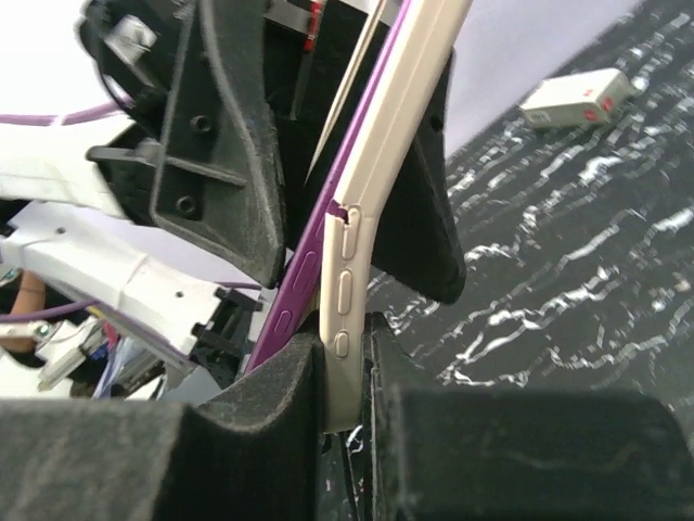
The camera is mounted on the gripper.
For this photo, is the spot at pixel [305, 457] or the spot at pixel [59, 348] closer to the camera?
the spot at pixel [305, 457]
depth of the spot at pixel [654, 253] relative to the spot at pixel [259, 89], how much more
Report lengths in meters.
Close to 0.207 m.
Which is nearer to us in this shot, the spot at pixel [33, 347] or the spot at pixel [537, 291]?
The spot at pixel [537, 291], by the look of it.
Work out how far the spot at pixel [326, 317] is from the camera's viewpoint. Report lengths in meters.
Roughly 0.116 m from the viewpoint.
